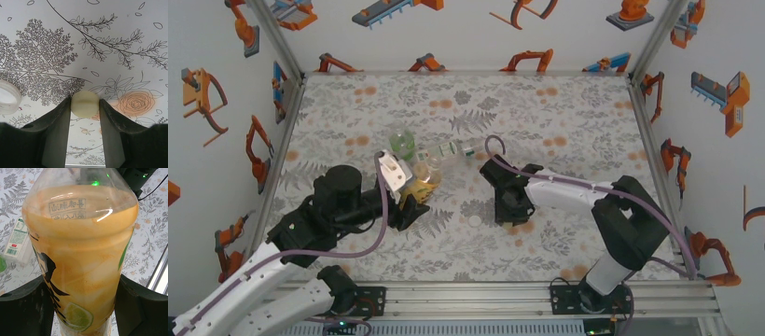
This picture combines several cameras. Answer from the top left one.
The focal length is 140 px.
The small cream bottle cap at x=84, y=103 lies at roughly 13.7 cm from the camera.
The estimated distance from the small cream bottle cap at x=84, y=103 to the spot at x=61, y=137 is 5.0 cm.
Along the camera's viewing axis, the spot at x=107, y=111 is 10.3 cm out.
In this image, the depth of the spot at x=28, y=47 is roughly 11.7 cm.
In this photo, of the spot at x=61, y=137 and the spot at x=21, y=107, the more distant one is the spot at x=21, y=107.
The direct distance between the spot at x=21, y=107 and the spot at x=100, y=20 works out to 13.0 cm.
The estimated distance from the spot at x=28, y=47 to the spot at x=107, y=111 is 8.4 cm.
